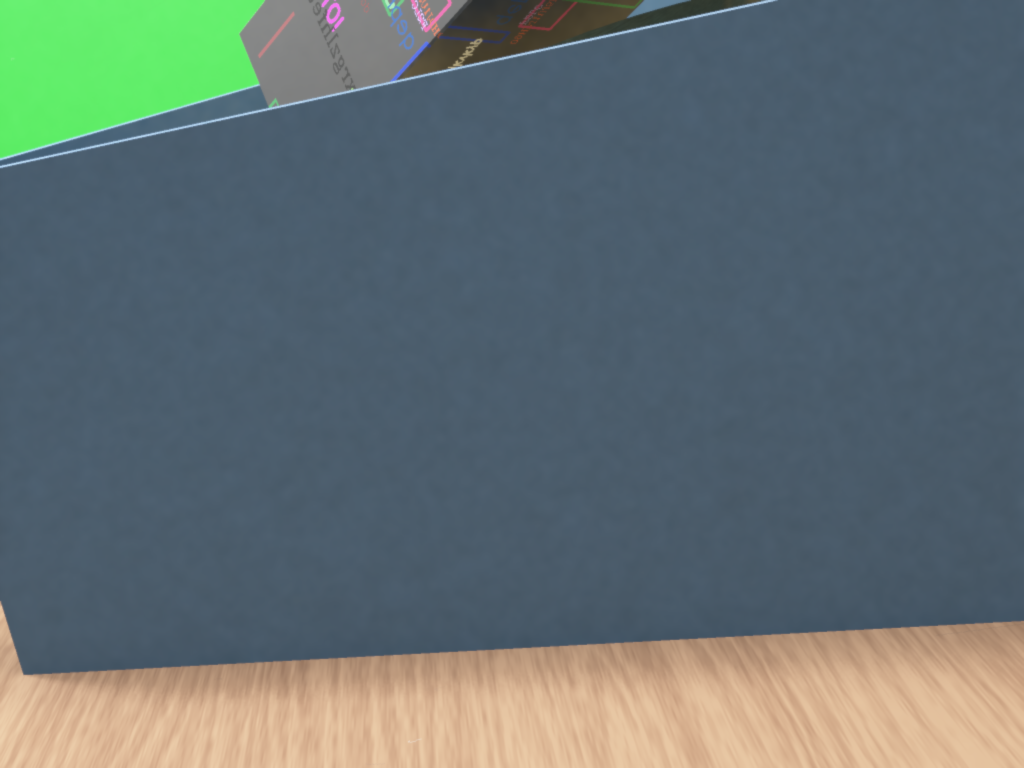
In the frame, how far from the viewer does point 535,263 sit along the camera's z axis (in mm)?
497

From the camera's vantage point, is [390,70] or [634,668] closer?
[634,668]

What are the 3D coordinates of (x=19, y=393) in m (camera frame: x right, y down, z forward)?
(-0.160, 0.003, 0.583)

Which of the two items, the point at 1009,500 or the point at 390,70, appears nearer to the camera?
the point at 1009,500

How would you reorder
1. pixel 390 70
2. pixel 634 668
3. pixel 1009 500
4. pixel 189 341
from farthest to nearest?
pixel 390 70
pixel 189 341
pixel 634 668
pixel 1009 500

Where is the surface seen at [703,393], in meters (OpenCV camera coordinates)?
(0.052, 0.003, 0.488)

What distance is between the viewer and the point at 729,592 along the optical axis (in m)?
0.503

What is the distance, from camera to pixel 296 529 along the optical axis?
0.556 metres

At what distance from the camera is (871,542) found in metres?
0.482

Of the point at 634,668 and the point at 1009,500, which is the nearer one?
the point at 1009,500

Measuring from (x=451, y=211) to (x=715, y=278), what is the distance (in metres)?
0.078

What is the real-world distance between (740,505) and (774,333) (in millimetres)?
51

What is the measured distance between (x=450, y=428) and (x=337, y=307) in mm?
48

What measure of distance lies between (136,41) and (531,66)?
849 millimetres

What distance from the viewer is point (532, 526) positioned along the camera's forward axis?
20.55 inches

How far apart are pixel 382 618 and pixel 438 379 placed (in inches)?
3.25

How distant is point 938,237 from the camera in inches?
17.74

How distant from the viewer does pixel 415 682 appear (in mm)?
529

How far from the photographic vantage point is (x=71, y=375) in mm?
573

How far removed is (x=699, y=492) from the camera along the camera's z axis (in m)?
0.498

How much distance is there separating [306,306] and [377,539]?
0.243 feet

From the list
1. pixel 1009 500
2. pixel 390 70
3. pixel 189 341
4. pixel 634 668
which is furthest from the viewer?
pixel 390 70

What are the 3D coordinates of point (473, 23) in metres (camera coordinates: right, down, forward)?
(-0.012, -0.115, 0.576)
